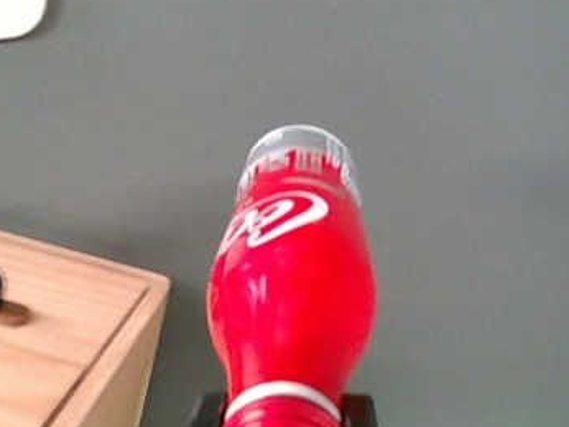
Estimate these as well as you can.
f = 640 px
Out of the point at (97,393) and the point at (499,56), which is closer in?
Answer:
point at (97,393)
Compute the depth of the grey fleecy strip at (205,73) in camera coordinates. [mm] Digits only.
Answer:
Not found.
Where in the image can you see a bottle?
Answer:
(290,294)
